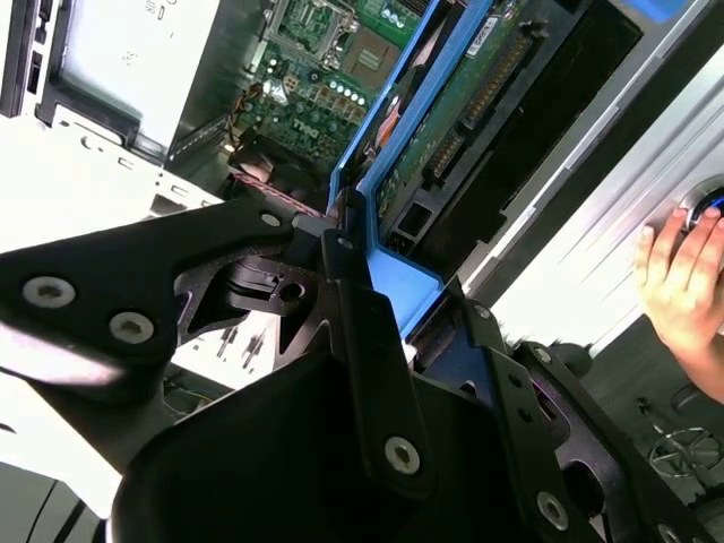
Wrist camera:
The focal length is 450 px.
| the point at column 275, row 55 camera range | 400 millimeters |
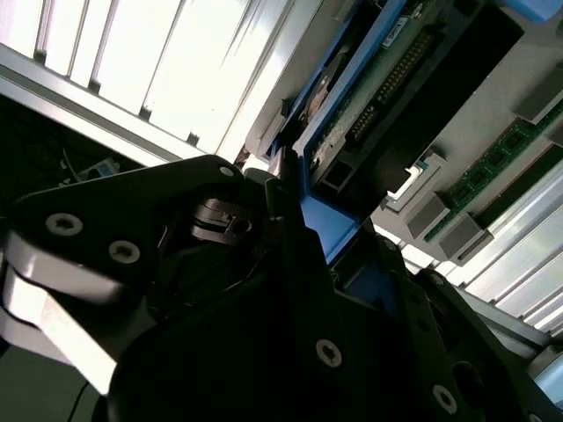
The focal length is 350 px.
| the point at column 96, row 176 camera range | 1186 millimeters |
